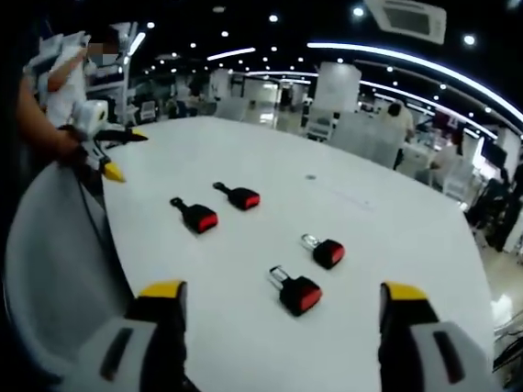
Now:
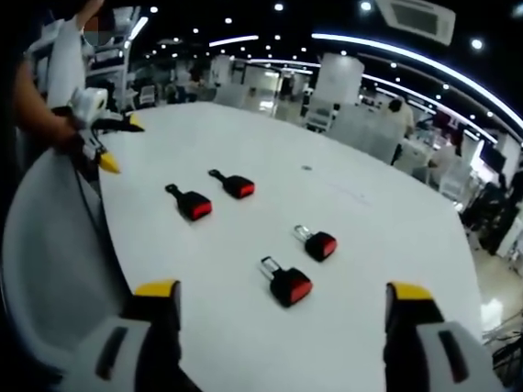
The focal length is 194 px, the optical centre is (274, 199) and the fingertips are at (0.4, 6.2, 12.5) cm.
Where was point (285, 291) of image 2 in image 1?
[295, 300]
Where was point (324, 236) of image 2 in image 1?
[331, 243]
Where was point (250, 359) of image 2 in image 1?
[261, 368]
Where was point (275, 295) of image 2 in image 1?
[285, 304]
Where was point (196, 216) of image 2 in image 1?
[202, 228]
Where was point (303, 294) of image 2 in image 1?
[313, 302]
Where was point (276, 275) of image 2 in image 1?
[285, 285]
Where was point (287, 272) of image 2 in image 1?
[296, 280]
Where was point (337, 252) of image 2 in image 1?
[345, 259]
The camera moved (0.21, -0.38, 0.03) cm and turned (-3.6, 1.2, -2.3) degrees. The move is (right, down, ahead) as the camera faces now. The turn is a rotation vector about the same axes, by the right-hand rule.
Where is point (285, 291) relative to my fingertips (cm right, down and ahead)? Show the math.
Match in image 1: (295, 300)
Lens distortion: too large to triangulate
Depth by eye ≈ 23.9 cm
Right of the camera ≈ 1.6 cm
Down from the camera ≈ 12.4 cm
From the fingertips = (right, down, depth) − fingertips = (1.6, 12.4, 23.9) − (0.4, 6.2, 12.5) = (1.2, 6.2, 11.4) cm
Between the fingers? no
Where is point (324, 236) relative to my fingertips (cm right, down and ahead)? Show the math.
Match in image 1: (331, 243)
Lens distortion: small
Corrected for the turn = (331, 243) rotated by (3.6, -1.2, 2.3) degrees = (324, 232)
Shift in y = 232 − 236 = -4 px, too small to triangulate
Depth by eye ≈ 33.7 cm
Right of the camera ≈ 9.0 cm
Down from the camera ≈ 6.7 cm
From the fingertips = (right, down, depth) − fingertips = (9.0, 6.7, 33.7) − (0.4, 6.2, 12.5) = (8.6, 0.5, 21.2) cm
Between the fingers? no
